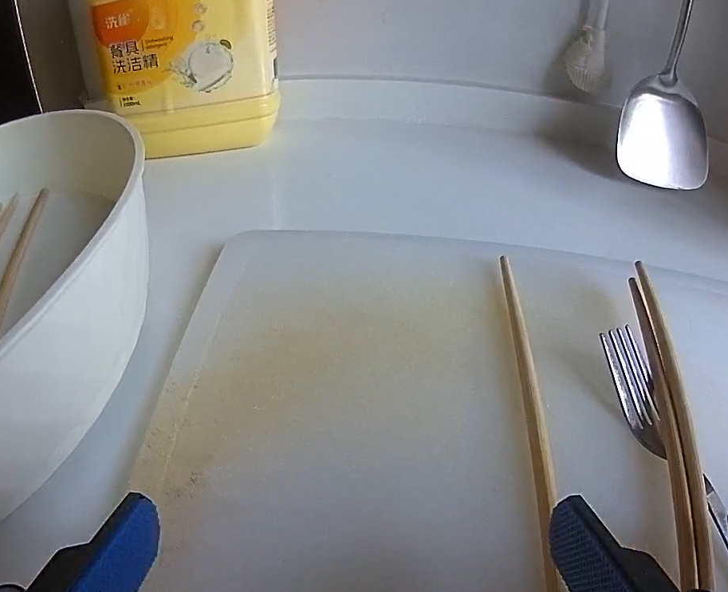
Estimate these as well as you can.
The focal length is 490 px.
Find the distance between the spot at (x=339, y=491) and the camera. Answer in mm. 154 mm.
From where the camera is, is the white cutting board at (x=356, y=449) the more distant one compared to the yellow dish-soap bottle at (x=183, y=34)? No.
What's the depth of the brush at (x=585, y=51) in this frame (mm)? 360 mm.
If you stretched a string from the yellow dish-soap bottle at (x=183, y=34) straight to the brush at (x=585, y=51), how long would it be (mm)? 324 mm.
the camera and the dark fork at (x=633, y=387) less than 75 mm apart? No.
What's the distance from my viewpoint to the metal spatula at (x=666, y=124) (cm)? 33.0 cm.
